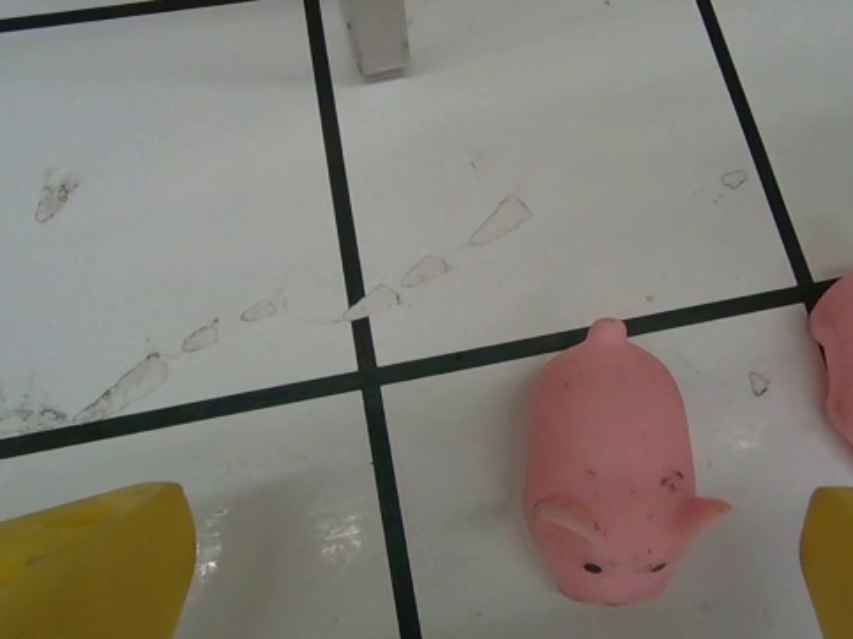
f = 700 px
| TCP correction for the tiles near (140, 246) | 77 millimetres to the left and 9 millimetres up. |
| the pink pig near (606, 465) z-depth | 119 millimetres. |
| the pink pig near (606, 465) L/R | Right. |
